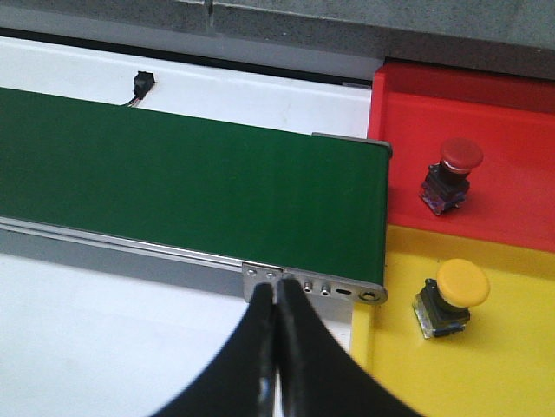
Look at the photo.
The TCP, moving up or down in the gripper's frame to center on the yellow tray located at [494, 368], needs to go 183 mm down.
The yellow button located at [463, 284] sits 244 mm from the gripper's fingertips.
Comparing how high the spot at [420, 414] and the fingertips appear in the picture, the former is lower.
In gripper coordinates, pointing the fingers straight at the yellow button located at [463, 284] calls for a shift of 134 mm to the right and 99 mm down.
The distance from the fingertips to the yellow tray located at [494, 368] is 313 mm.
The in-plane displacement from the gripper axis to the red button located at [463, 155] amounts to 167 mm to the right and 30 mm down.
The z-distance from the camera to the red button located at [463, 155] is 392 mm.
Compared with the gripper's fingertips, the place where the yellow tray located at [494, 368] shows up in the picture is lower.
